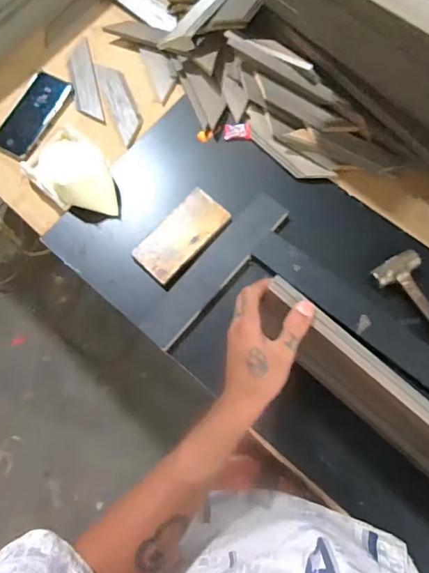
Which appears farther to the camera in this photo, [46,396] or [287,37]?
[46,396]

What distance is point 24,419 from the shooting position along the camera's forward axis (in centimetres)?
145.1

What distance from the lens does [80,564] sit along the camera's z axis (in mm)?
348

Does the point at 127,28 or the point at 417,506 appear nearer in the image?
the point at 417,506

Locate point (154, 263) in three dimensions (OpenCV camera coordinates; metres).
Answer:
(-0.092, -0.035, 0.663)

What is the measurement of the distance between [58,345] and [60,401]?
7.87 inches

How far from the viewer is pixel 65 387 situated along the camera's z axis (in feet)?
4.948

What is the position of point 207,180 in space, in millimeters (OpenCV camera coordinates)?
(-12, -174, 722)

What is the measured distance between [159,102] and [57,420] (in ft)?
3.718

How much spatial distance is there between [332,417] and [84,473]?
1080 millimetres

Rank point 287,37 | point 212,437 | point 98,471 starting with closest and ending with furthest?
point 212,437 < point 287,37 < point 98,471

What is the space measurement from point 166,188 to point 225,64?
9.60 inches

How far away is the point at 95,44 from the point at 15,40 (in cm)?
14.0

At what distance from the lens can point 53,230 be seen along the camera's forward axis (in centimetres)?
70.9

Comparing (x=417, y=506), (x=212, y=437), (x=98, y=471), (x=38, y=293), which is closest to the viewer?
(x=212, y=437)

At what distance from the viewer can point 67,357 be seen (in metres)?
1.542

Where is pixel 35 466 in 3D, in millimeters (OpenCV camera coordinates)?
(-583, 585, 1398)

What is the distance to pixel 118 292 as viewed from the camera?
685mm

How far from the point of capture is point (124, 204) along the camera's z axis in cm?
71.7

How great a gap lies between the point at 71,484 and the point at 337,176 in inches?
49.66

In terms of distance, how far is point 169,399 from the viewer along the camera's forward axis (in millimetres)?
1518

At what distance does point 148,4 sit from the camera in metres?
0.814

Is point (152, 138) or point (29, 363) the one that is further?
point (29, 363)
